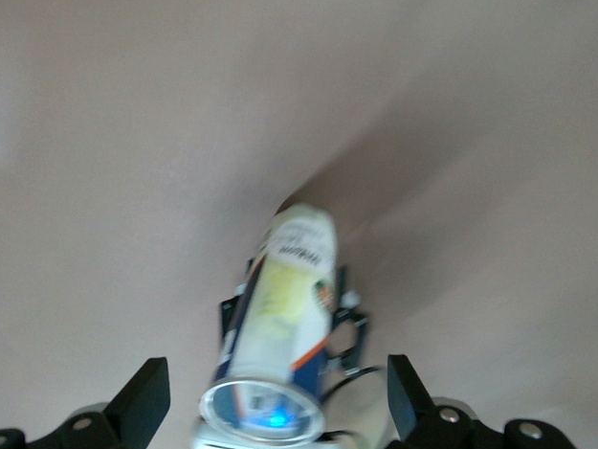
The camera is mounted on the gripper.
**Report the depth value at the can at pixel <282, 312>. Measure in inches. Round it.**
10 inches from the camera.

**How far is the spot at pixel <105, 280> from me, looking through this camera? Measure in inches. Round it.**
It's roughly 19 inches from the lens.

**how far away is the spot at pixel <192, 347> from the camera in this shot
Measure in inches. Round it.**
Roughly 21 inches.

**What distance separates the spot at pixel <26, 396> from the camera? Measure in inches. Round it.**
27 inches.

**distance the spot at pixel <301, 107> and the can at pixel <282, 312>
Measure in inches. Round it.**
About 7 inches, straight-line.

